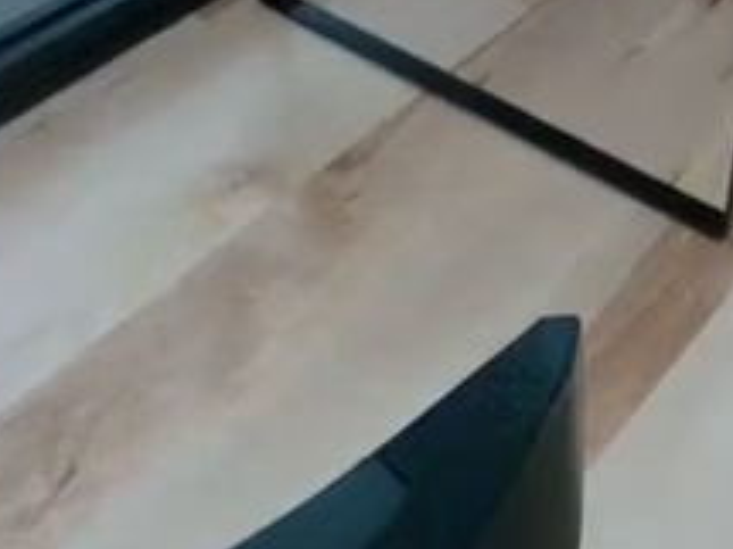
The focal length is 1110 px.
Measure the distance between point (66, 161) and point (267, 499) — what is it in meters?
0.144

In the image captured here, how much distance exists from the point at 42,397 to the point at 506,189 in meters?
0.144

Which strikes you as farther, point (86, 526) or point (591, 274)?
point (591, 274)

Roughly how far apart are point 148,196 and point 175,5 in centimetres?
9.3

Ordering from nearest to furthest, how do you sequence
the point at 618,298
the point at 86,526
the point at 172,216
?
the point at 86,526 → the point at 618,298 → the point at 172,216

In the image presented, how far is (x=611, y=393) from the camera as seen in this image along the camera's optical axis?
0.300 meters

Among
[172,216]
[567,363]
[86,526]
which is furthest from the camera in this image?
[172,216]

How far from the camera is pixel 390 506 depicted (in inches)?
2.73

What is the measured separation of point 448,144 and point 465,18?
2.69 inches

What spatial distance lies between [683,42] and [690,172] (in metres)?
0.068

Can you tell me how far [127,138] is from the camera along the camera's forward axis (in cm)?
38.3

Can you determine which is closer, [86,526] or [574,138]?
[86,526]

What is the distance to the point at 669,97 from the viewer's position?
376mm

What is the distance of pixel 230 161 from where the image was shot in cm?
37.2

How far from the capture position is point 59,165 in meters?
0.377

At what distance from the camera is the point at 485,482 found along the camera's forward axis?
71 mm

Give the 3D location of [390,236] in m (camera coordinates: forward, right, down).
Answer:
(0.344, 0.008, -0.012)

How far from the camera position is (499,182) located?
1.167 ft

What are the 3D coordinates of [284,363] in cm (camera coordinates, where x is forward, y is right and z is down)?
(31.9, -2.0, 2.4)

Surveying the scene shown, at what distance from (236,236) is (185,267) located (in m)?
0.017

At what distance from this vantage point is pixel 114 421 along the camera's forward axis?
31.3 cm

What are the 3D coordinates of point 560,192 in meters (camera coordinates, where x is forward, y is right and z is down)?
(0.351, 0.062, -0.026)

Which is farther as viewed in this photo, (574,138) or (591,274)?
(574,138)
